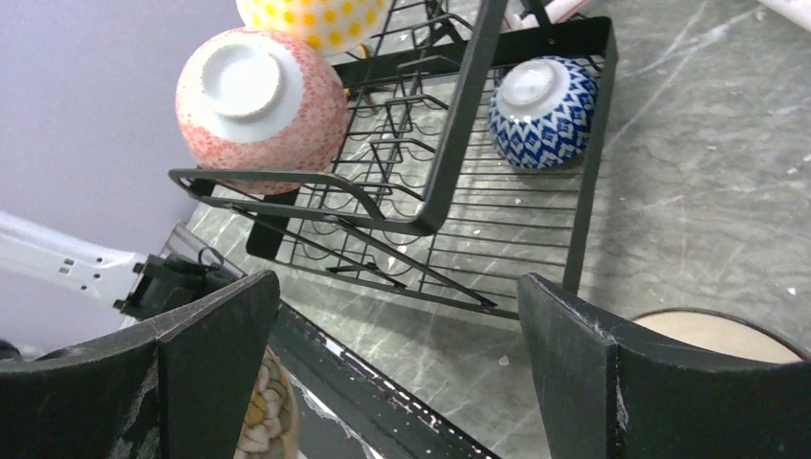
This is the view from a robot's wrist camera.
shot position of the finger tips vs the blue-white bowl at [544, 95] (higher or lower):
lower
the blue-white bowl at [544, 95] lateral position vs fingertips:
right 0.120m
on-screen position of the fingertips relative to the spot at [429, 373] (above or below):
above
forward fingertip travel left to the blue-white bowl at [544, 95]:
0.242m
